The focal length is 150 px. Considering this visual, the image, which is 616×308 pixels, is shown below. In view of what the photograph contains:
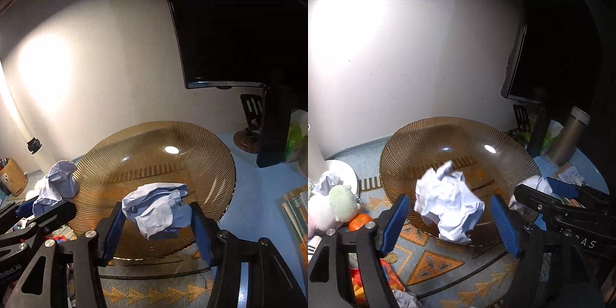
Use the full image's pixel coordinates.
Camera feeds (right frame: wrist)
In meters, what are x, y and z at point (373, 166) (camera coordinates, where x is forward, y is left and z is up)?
(0.254, 0.176, -0.024)

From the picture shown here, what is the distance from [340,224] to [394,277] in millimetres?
110

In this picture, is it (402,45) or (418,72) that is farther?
(418,72)

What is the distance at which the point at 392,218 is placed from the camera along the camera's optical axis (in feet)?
0.26

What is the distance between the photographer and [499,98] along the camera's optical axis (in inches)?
15.27

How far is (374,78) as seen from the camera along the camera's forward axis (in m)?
0.20

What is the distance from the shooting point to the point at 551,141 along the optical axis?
421 millimetres

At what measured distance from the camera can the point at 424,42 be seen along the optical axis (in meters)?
0.20

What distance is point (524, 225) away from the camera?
0.249 feet

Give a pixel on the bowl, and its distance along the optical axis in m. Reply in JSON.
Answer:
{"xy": [408, 152], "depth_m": 0.260}

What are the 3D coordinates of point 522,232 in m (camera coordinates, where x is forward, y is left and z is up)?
(0.071, -0.037, -0.045)

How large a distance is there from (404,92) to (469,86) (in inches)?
5.93

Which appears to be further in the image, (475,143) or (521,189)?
(475,143)

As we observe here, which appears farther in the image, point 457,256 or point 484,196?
point 484,196

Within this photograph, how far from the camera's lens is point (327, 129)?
193 mm

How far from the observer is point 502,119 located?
45.2cm

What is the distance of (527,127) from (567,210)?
372mm

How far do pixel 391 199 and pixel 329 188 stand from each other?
106 millimetres
